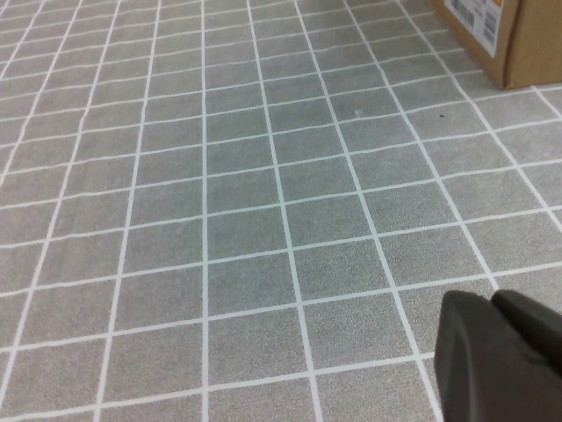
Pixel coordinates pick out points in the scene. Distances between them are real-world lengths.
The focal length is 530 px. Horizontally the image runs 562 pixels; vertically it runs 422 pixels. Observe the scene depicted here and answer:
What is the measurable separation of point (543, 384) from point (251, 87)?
0.381 m

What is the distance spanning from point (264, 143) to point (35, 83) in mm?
244

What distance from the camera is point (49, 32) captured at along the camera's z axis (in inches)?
22.15

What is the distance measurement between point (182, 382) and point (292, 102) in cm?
24.2

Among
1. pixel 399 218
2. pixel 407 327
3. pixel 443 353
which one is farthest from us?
pixel 399 218

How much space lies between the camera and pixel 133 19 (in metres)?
0.564

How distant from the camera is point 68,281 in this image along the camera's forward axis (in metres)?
0.296

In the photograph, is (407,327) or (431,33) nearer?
(407,327)

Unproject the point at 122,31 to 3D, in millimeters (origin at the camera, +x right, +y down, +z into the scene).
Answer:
(-158, -195, 545)

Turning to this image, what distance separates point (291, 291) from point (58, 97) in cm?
30.2

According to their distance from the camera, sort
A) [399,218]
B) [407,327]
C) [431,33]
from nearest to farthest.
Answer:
[407,327]
[399,218]
[431,33]

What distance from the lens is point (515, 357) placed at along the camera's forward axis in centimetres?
8.9

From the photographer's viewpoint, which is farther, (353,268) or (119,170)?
(119,170)

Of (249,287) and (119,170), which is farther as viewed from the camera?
(119,170)

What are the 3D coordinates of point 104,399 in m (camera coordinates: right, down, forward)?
(-0.077, 0.079, 0.240)

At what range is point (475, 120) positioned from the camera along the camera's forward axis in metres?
0.363

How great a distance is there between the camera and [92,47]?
524mm

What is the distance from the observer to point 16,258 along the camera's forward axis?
31.5 centimetres

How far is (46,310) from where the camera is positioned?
28.3cm

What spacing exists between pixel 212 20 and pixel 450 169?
0.321 m

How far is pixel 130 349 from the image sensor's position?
0.258 meters

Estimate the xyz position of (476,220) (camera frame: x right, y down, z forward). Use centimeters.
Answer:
(10.9, -0.1, 29.5)

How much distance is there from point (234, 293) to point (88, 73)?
0.306m
